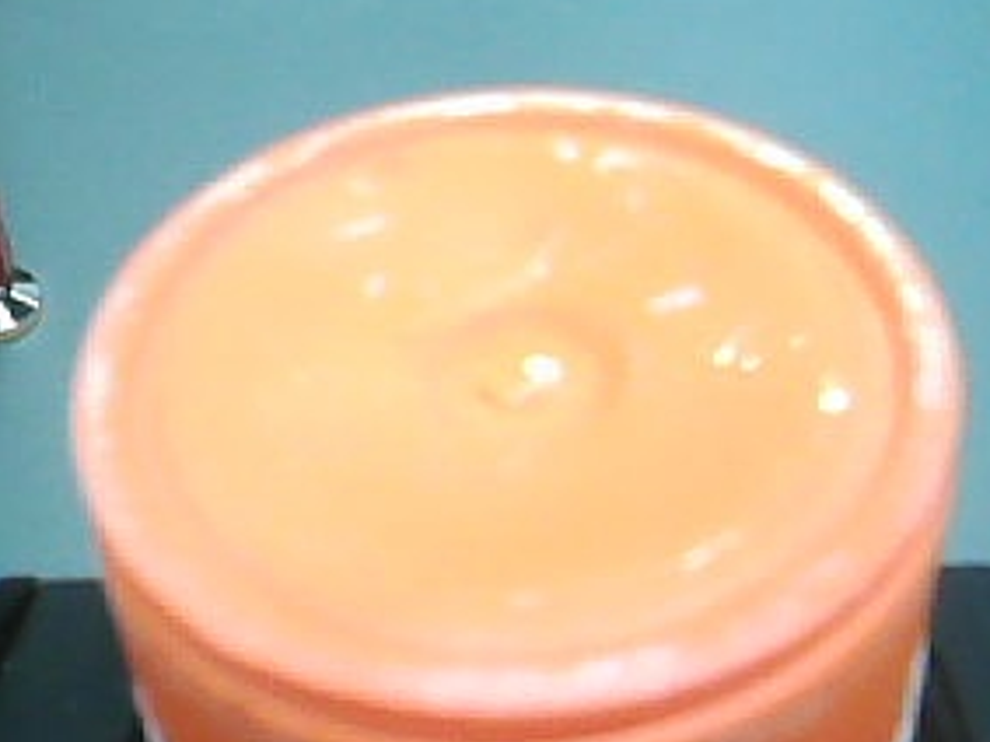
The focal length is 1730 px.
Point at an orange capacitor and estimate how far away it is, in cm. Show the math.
Position in the image: (519, 428)
Edges: (113, 600), (925, 600)
Span in pixels = 925 - 113 = 812 px
Physical span ≈ 4.5 cm
Distance from the camera = focal length * physical span / span in pixels = 1730 * 4.5 / 812 = 9.6 cm
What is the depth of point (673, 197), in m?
0.11
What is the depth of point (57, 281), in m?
1.50
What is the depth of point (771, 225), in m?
0.11
